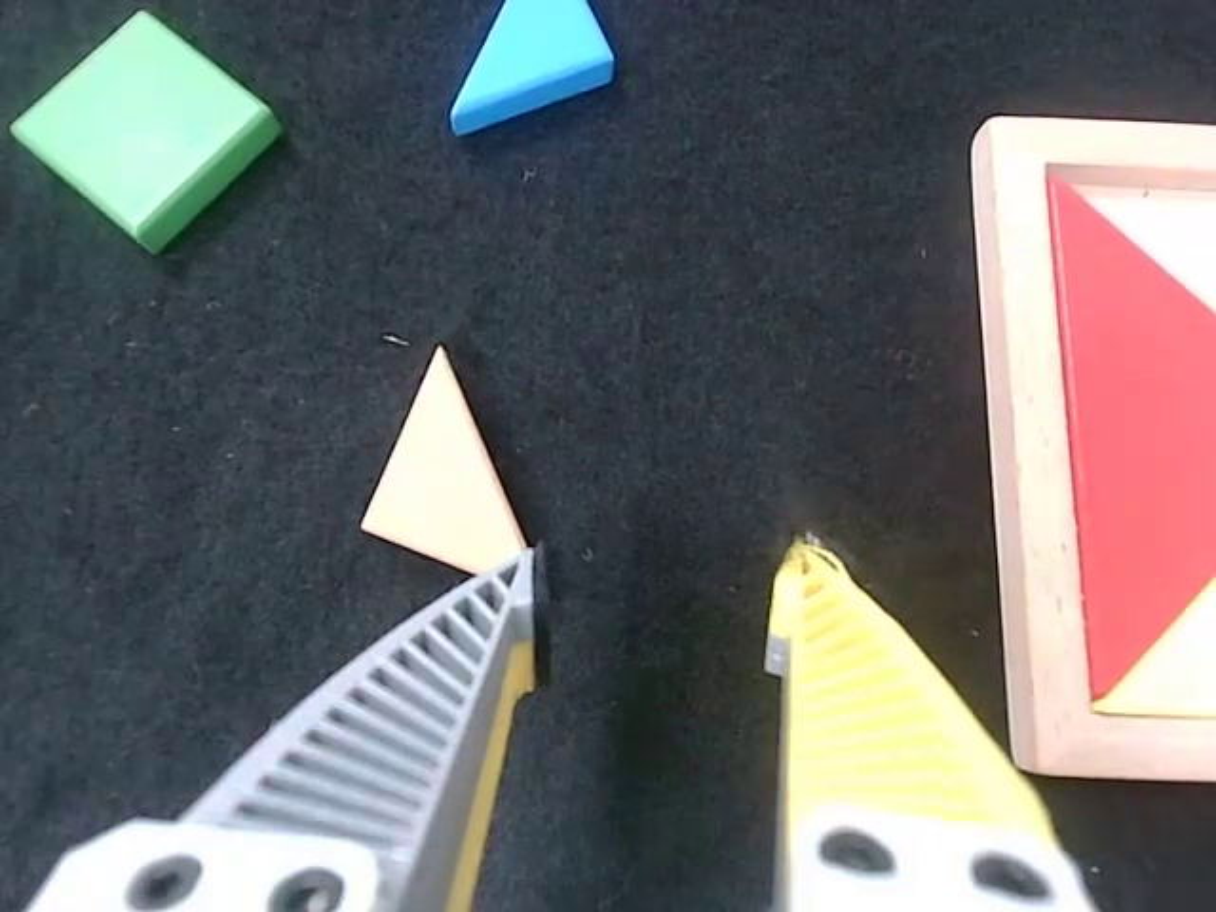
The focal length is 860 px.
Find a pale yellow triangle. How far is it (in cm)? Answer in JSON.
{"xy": [1171, 683], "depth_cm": 14.4}
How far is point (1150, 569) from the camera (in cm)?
14.6
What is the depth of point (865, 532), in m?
0.154
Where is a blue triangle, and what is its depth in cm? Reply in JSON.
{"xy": [546, 52], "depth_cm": 16.9}
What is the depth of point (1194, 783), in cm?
14.3
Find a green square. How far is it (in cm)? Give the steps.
Location: (145, 128)
Edges: (81, 62), (216, 197)
Span in the image = sqrt((216 - 81)**2 + (197 - 62)**2) = 191 px
Real span ~ 3.6 cm
Distance from the camera = focal length * real span / span in the image = 860 * 3.6 / 191 = 16.2 cm
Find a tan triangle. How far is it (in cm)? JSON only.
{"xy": [441, 504], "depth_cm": 14.6}
